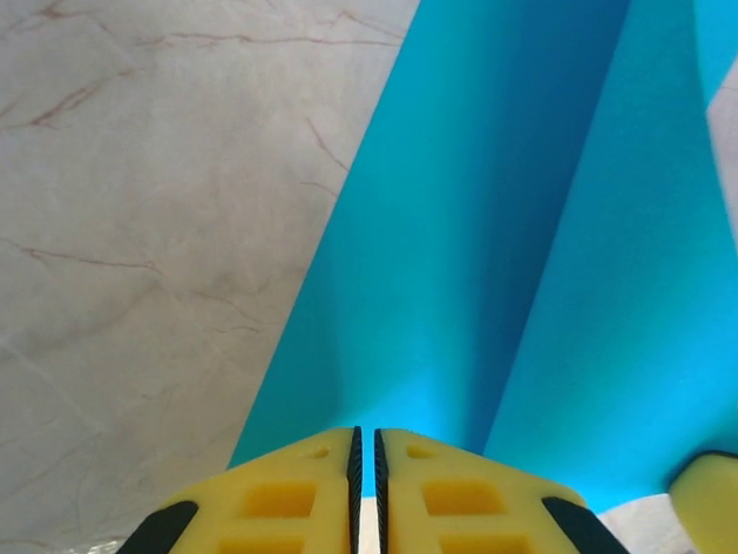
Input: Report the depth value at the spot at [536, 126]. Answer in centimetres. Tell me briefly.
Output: In camera coordinates, the spot at [536, 126] has a depth of 10.2 centimetres.
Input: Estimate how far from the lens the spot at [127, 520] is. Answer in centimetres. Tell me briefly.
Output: From where the picture was taken, the spot at [127, 520] is about 8.0 centimetres away.
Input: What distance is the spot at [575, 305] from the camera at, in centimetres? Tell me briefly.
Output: The spot at [575, 305] has a depth from the camera of 12.7 centimetres.
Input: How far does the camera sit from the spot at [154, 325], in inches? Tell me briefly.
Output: From the viewpoint of this photo, the spot at [154, 325] is 2.8 inches away.
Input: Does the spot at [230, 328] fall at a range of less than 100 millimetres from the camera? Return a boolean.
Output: true
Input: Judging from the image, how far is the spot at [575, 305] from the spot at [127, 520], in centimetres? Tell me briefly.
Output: Straight-line distance, the spot at [575, 305] to the spot at [127, 520]: 11.6 centimetres.
